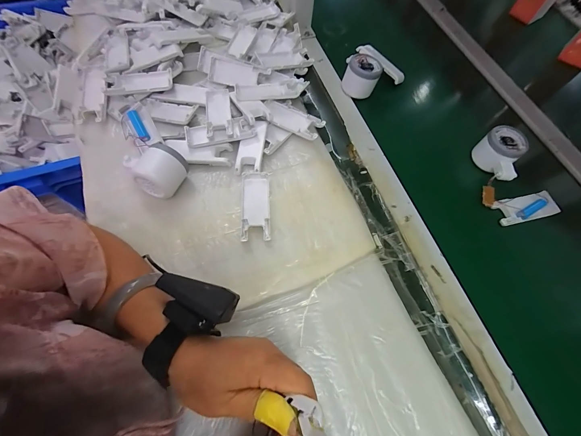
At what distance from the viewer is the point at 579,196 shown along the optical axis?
68.4 cm

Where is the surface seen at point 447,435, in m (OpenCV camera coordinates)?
(0.164, 0.228, 0.295)

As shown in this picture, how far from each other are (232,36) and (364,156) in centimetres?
35.0

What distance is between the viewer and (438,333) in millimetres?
346

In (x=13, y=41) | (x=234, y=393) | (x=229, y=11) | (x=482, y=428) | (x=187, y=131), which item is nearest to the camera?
(x=234, y=393)

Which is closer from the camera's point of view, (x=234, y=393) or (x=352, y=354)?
(x=234, y=393)

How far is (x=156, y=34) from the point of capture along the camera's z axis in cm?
47.6

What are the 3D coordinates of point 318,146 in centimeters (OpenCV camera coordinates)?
(4.3, -11.2, 44.1)

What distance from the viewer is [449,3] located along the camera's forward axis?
93.7cm

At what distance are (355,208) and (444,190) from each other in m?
0.52

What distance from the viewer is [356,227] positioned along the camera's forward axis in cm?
39.2

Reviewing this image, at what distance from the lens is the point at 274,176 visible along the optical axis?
41.1cm

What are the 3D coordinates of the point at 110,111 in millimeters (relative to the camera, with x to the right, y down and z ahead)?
(-277, -163, 433)

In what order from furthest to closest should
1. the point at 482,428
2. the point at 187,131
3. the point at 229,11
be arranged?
the point at 229,11, the point at 187,131, the point at 482,428

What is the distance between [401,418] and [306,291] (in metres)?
0.17

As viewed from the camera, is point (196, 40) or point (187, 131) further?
point (196, 40)

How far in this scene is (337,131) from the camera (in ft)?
1.56

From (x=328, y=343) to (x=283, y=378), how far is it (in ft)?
0.43

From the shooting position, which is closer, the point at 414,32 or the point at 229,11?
the point at 229,11

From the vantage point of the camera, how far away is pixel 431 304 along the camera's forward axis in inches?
14.25

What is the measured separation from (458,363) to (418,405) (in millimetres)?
71

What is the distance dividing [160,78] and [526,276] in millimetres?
951

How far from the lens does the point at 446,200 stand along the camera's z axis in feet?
2.60
